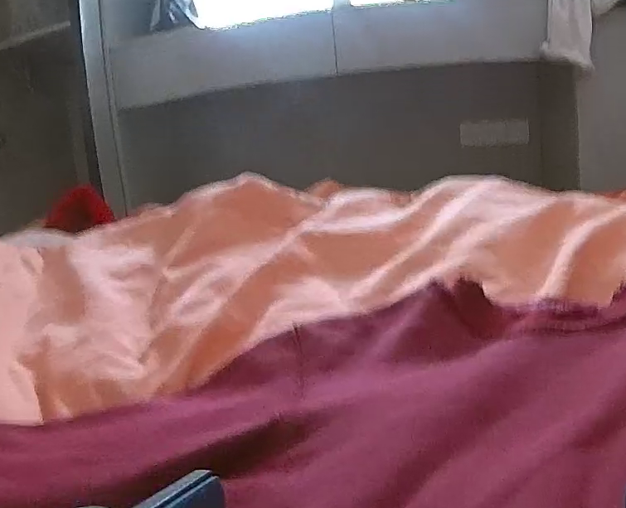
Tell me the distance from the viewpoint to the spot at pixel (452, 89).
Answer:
Maybe 2.240 m.
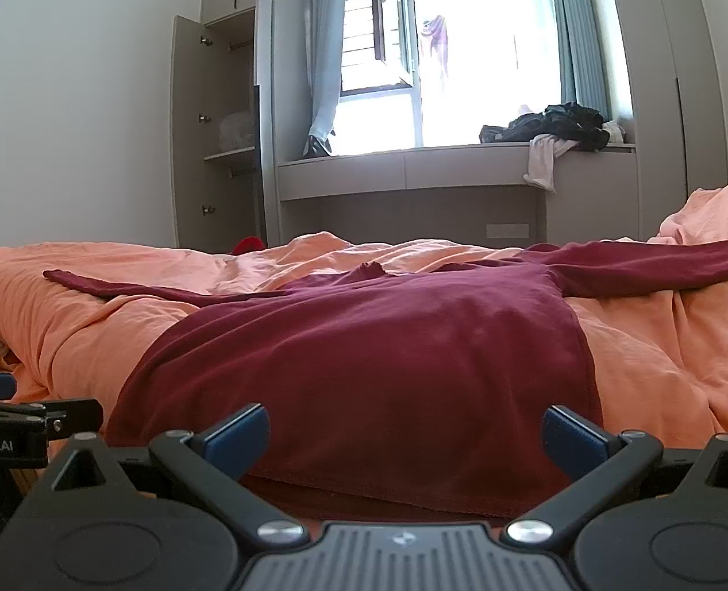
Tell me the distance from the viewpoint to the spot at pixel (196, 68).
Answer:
Maybe 2.233 m.
